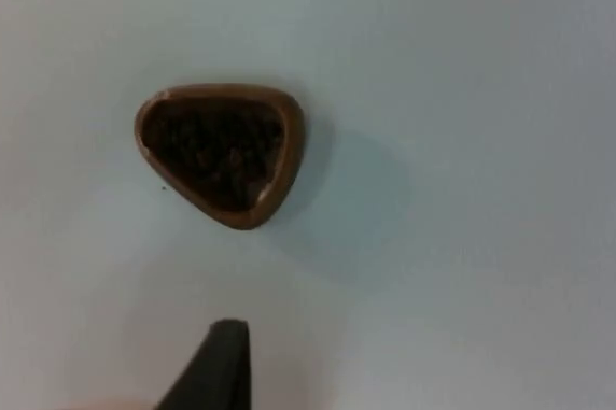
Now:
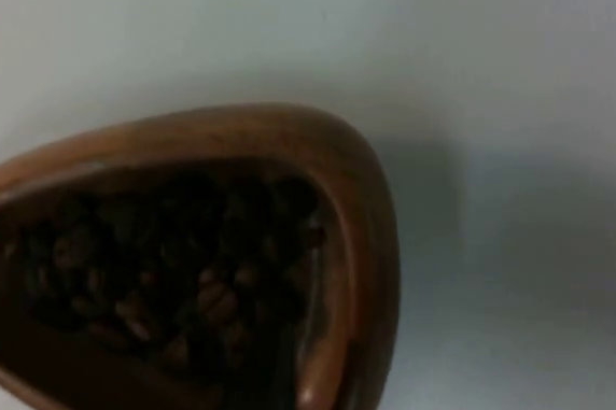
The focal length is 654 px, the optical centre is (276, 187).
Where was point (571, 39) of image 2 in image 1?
[381, 93]
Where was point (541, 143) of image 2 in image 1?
[364, 128]
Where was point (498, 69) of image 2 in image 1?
[355, 98]
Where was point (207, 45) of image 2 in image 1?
[255, 66]
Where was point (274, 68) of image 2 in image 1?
[278, 80]
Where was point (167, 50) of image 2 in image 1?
[240, 65]
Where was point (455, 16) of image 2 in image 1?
[344, 77]
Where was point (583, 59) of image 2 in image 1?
[384, 101]
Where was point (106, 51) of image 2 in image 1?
[217, 60]
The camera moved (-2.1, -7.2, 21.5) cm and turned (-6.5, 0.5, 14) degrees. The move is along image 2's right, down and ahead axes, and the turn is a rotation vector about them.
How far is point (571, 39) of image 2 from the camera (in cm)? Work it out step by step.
Match in image 1: (381, 93)
Lens distortion: small
Without the rotation = (381, 93) rotated by (6.5, -0.5, -14) degrees = (342, -6)
Disparity in x = 342 − 571 = -229 px
Pixels from centre = 342 − 276 = 66 px
Depth = (focal length × move right − pixels from centre × move ahead) ÷ disparity = (654 × (-2.1) − 66 × 21.5) ÷ (-229) = (-1373.4 − 1419) ÷ (-229) = -2792.4 ÷ (-229) = 12.2 cm
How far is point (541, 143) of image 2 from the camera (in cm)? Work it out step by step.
Match in image 1: (364, 128)
Lens distortion: small
Without the rotation = (364, 128) rotated by (6.5, -0.5, -14) degrees = (334, 34)
Disparity in x = 334 − 541 = -207 px
Pixels from centre = 334 − 276 = 58 px
Depth = (focal length × move right − pixels from centre × move ahead) ÷ disparity = (654 × (-2.1) − 58 × 21.5) ÷ (-207) = (-1373.4 − 1247) ÷ (-207) = -2620.4 ÷ (-207) = 12.7 cm
